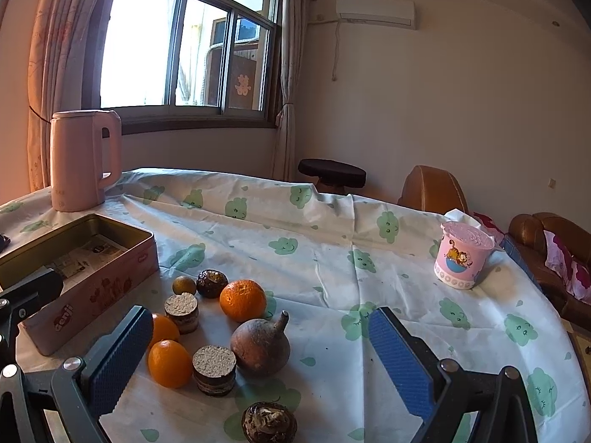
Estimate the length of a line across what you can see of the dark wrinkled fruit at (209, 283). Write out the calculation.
True size ≈ 3.3 cm
Edges: (202, 295), (218, 271)
Size in pixels = √((218 - 202)² + (295 - 271)²) = 29 px
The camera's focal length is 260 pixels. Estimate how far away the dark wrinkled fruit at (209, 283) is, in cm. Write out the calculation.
Depth = focal length × true size / size in pixels = 260 × 3.3 / 29 = 29.6 cm
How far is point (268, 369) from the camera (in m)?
0.177
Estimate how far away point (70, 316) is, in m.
0.189
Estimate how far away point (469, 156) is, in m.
1.710
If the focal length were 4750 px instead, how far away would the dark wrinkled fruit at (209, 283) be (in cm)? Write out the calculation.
Depth = focal length × true size / size in pixels = 4750 × 3.3 / 29 = 540.5 cm
